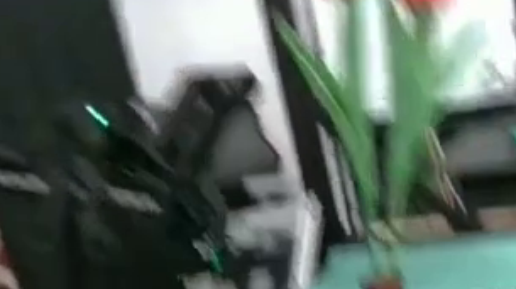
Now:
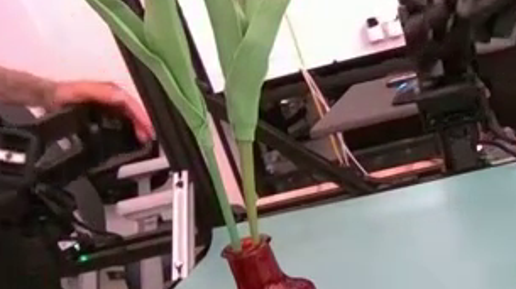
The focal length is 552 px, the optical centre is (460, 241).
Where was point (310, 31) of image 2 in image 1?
hidden
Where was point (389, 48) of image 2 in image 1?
[505, 96]
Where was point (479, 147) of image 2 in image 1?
out of view
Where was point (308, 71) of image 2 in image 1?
hidden
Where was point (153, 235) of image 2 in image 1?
[277, 252]
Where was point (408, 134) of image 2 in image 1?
out of view
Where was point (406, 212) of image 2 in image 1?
out of view
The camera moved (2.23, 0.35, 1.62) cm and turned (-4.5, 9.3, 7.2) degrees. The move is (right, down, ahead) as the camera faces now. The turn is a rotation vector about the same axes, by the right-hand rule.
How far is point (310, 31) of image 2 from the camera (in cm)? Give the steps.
Match in image 1: hidden, so can't triangulate
Estimated depth ~ 315.6 cm
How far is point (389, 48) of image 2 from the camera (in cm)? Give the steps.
Match in image 1: (505, 96)
Lens distortion: small
Corrected for the turn = (505, 96) rotated by (4.5, -9.3, -7.2) degrees = (394, 49)
Disparity in x = 394 - 389 = 5 px, too small to triangulate
Estimated depth ~ 325.3 cm
